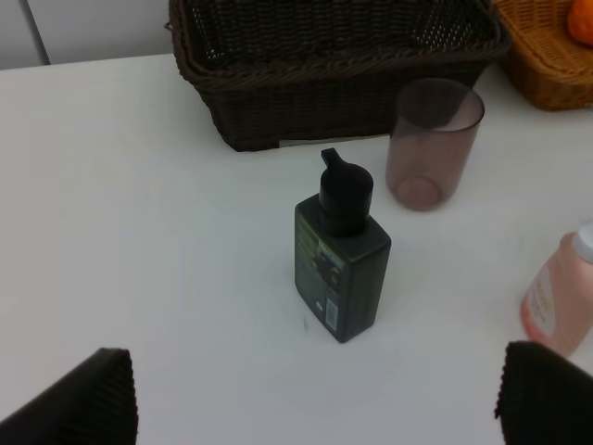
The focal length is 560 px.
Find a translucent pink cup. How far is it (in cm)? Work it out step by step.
Pixel: (433, 144)
Endpoints: (403, 206), (450, 80)
Apparent size = √((450 - 403)² + (206 - 80)²) = 134 px
True size ≈ 11.1 cm
Depth = focal length · true size / apparent size = 560 · 11.1 / 134 = 46.4 cm
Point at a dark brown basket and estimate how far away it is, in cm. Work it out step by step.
Pixel: (352, 102)
Endpoints: (182, 76), (479, 76)
Apparent size = 479 - 182 = 297 px
True size ≈ 26.2 cm
Depth = focal length · true size / apparent size = 560 · 26.2 / 297 = 49.4 cm
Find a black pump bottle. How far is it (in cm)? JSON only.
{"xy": [341, 264], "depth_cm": 34.1}
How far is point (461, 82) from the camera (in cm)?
51.3
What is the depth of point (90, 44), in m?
0.635
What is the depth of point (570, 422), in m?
0.094
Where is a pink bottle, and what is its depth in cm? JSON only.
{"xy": [561, 297], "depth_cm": 36.9}
